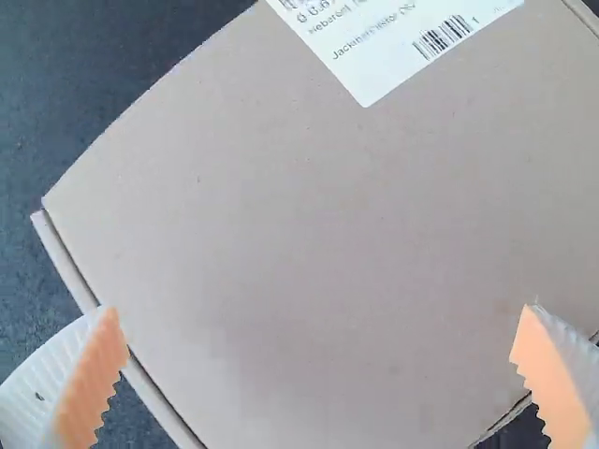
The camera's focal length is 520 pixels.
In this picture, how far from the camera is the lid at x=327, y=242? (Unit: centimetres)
13.0
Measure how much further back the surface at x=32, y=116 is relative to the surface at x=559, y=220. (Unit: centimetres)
12.2
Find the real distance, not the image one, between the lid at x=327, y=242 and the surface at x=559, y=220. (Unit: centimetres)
6.2
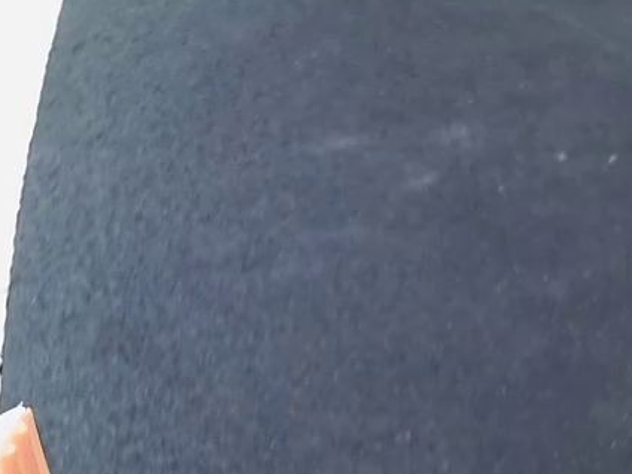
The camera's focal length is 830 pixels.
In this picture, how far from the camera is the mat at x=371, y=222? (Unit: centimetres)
38.6
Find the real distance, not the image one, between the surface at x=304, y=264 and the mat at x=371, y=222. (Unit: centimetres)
3.7
